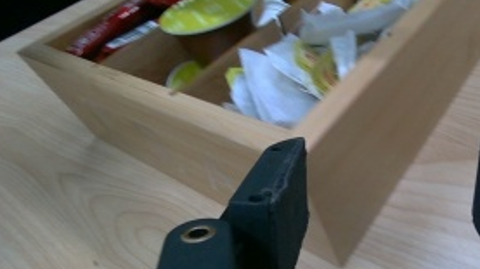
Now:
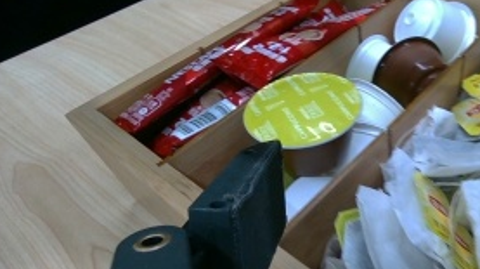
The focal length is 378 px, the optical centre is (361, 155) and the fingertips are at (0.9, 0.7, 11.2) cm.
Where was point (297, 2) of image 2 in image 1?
out of view
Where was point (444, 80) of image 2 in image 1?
out of view
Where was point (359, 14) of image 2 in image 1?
out of view
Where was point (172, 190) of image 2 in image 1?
[103, 78]
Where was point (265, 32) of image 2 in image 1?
out of view
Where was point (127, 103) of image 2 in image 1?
[72, 38]
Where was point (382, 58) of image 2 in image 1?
out of view
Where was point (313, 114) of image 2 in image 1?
[214, 10]
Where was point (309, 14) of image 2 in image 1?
out of view
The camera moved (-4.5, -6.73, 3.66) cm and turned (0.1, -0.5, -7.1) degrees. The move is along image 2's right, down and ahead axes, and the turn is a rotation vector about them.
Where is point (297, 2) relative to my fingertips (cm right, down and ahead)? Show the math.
Match in image 1: out of view, so can't triangulate
Estimated depth ≈ 25.8 cm
Right of the camera = (x - centre x) × depth / focal length = (297 - 361) × 25.8 / 378 = -4.4 cm
Down from the camera = (y - centre y) × depth / focal length = (2 - 155) × 25.8 / 378 = -10.4 cm
Offset = (right, down, depth) - fingertips = (-4.4, -10.4, 25.8) - (0.9, 0.7, 11.2) = (-5.3, -11.1, 14.6) cm
Is that point where the fingertips would close? no
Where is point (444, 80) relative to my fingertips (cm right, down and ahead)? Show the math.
Match in image 1: out of view, so can't triangulate
Estimated depth ≈ 18.9 cm
Right of the camera = (x - centre x) × depth / focal length = (444 - 361) × 18.9 / 378 = 4.1 cm
Down from the camera = (y - centre y) × depth / focal length = (80 - 155) × 18.9 / 378 = -3.8 cm
Offset = (right, down, depth) - fingertips = (4.1, -3.8, 18.9) - (0.9, 0.7, 11.2) = (3.2, -4.5, 7.7) cm
Is that point where the fingertips would close? no
